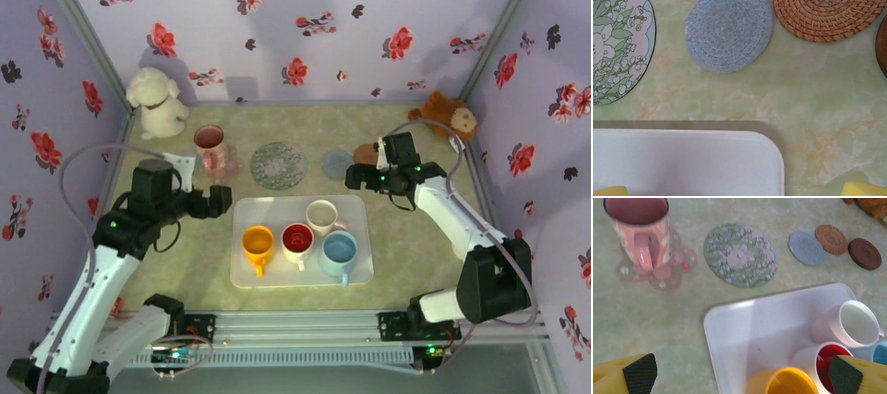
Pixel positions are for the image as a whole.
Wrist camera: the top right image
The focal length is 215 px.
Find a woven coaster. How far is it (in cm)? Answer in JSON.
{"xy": [831, 5], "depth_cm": 20.9}
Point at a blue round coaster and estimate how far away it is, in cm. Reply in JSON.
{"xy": [728, 26], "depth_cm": 24.0}
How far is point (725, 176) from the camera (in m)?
0.228
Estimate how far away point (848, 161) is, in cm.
19.7
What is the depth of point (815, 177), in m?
0.204
